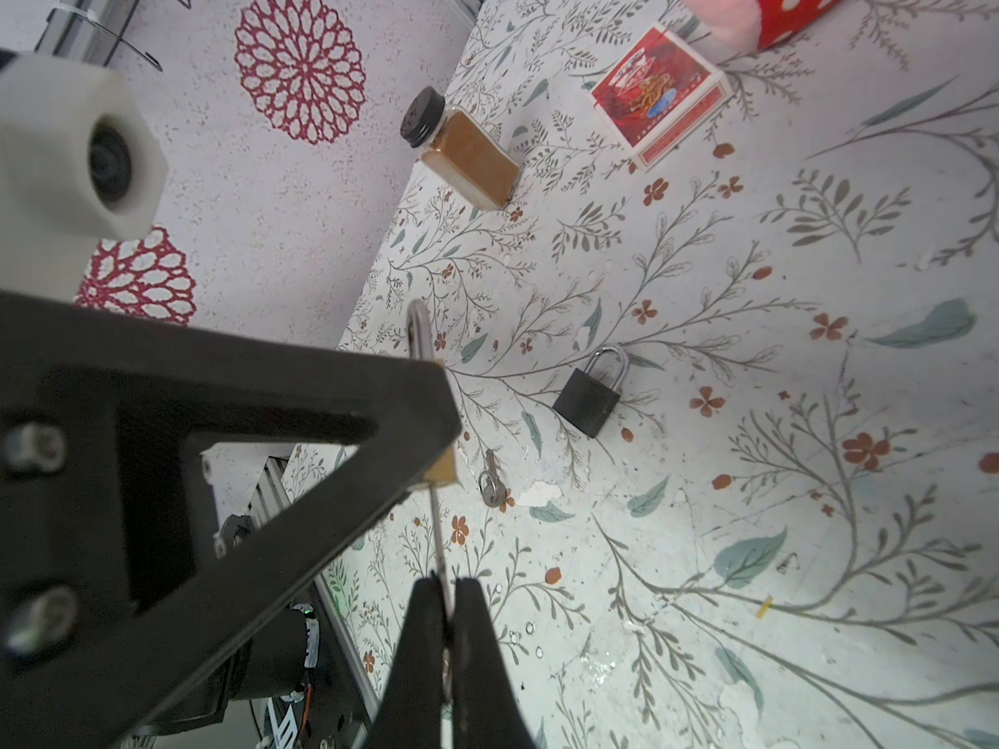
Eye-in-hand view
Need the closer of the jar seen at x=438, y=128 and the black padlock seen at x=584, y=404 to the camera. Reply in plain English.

Comparing the jar seen at x=438, y=128 and the black padlock seen at x=584, y=404, the smaller distance from the camera belongs to the black padlock.

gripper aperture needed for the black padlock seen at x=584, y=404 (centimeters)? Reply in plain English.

Measured across, the black padlock seen at x=584, y=404 comes to 3.2 centimeters.

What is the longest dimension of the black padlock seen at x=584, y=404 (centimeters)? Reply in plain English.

Taking its longest dimension, the black padlock seen at x=584, y=404 measures about 5.2 centimeters.

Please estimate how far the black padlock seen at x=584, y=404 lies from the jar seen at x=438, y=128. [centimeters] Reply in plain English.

The jar seen at x=438, y=128 lies at a distance from the black padlock seen at x=584, y=404 of about 23.6 centimeters.

